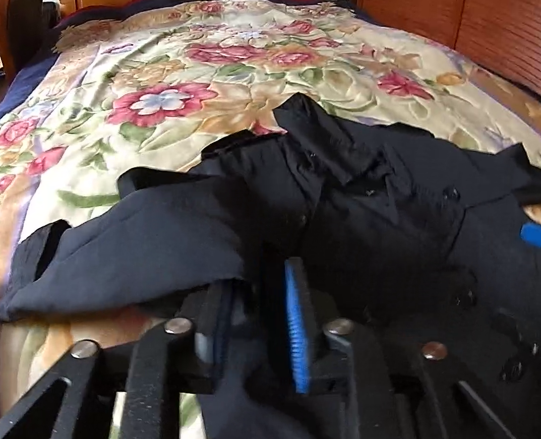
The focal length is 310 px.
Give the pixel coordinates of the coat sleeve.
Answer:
(147,252)

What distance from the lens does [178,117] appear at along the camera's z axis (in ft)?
1.587

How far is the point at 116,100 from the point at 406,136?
53.8 centimetres

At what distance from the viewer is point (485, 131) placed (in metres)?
0.512

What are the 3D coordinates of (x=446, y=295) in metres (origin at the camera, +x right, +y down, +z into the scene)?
(0.169, 0.076, 0.259)

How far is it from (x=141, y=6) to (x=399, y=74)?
3.828 feet

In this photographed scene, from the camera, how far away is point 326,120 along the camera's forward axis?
444 millimetres

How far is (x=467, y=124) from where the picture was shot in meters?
0.520

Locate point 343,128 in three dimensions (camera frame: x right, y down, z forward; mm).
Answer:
(110, -135, 444)

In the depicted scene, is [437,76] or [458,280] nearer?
[458,280]

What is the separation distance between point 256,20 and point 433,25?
743mm

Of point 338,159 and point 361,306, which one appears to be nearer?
point 361,306

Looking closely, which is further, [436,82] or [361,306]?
[436,82]

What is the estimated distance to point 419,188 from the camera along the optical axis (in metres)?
0.368

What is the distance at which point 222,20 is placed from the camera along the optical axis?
107.4cm

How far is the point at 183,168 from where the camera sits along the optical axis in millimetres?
392

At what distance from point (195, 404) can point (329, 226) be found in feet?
0.697

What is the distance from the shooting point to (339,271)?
0.281 m
